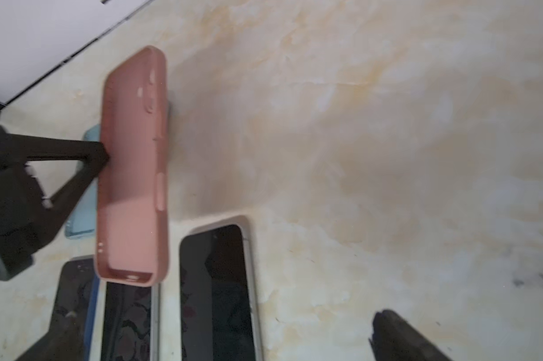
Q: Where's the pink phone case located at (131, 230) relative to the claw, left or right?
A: Left, as far as I can tell.
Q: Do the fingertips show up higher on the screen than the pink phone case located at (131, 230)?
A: No.
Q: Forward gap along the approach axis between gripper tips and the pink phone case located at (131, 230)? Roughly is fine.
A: Still 4 in.
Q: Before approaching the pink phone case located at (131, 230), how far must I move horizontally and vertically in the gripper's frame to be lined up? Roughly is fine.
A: Move 3 in left and 2 in down.
